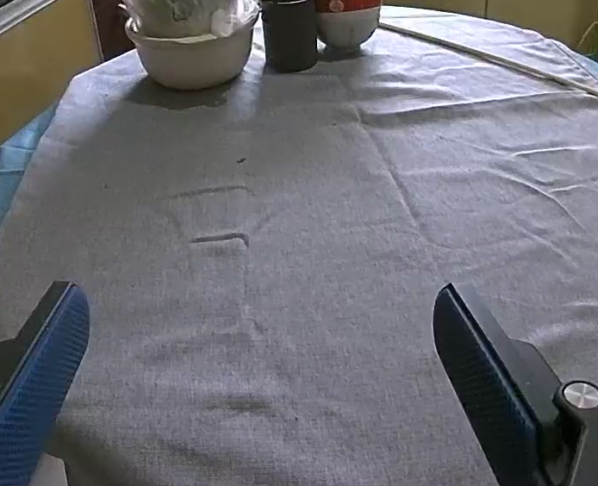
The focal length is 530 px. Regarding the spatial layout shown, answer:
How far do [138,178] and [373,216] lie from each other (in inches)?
9.50

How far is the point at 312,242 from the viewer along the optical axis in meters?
0.458

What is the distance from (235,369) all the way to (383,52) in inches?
22.01

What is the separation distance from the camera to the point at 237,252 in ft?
1.479

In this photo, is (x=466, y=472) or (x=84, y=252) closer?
(x=466, y=472)

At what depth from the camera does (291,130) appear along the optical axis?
0.592 metres

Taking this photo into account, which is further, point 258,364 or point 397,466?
point 258,364

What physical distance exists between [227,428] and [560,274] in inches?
11.61

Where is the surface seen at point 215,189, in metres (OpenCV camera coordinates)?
(-0.082, -0.052, 0.516)

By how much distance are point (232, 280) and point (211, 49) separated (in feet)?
1.097

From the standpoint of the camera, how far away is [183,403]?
0.343 meters

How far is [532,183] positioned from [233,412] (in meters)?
0.370

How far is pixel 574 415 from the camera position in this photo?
78mm

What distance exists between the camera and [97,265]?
437 mm

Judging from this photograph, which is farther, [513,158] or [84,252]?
[513,158]

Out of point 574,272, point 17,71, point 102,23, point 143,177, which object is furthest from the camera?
point 102,23

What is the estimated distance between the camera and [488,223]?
0.469 m

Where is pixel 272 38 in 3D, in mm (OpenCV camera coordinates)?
(-34, -277, 682)

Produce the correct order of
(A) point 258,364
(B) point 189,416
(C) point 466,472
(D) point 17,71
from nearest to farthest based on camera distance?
(C) point 466,472, (B) point 189,416, (A) point 258,364, (D) point 17,71

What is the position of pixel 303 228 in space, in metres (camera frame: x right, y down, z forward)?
(0.004, -0.012, 0.473)

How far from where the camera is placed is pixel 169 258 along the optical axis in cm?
44.6

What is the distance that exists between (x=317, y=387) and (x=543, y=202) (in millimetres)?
294

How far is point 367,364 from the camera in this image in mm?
368
